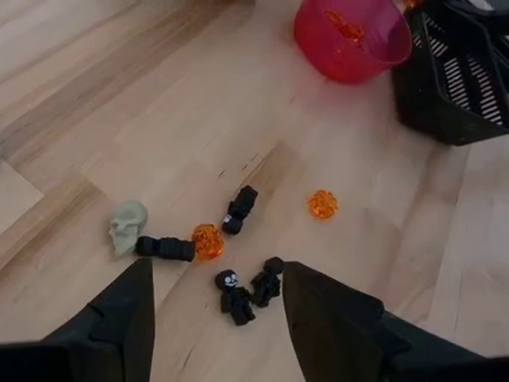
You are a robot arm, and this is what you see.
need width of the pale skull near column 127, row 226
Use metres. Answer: 0.019 metres or so.
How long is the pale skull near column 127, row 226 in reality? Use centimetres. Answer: 3.2 centimetres.
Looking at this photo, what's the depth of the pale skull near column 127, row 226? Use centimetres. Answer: It's 21.9 centimetres away.
